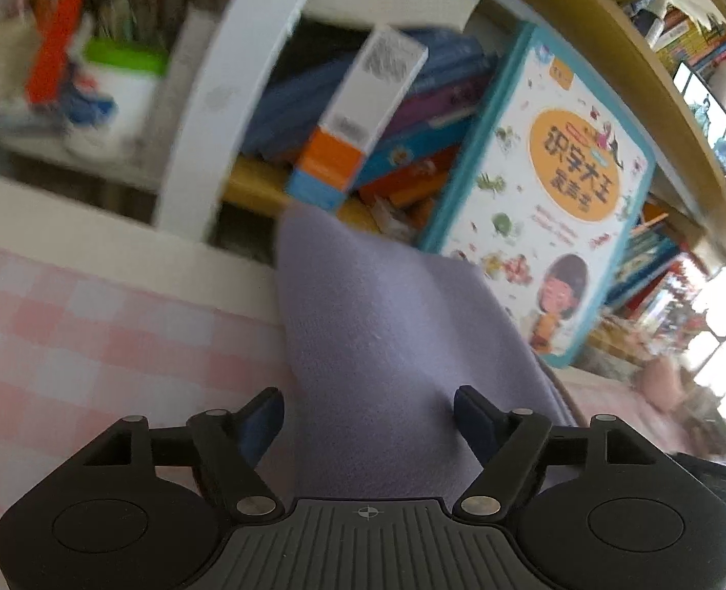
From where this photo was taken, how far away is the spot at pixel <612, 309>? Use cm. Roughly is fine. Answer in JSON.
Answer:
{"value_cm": 51}
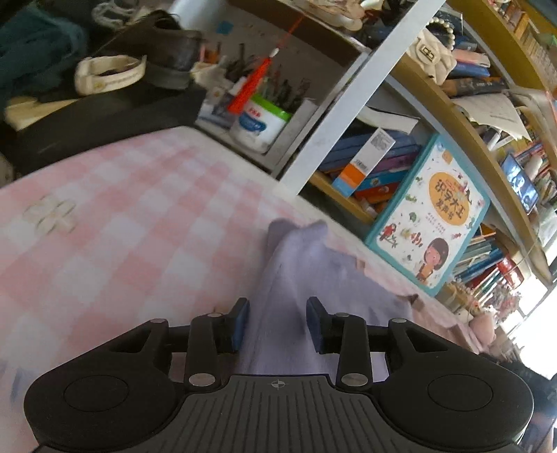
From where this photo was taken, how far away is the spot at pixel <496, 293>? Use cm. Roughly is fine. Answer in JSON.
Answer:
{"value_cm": 61}
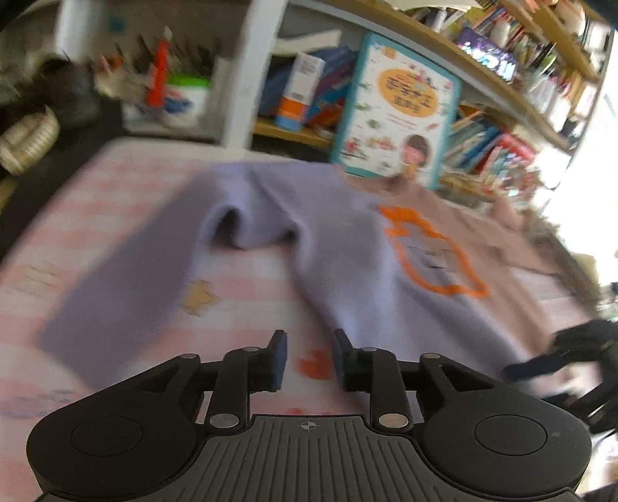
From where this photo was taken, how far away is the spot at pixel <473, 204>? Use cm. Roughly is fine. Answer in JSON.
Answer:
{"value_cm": 65}
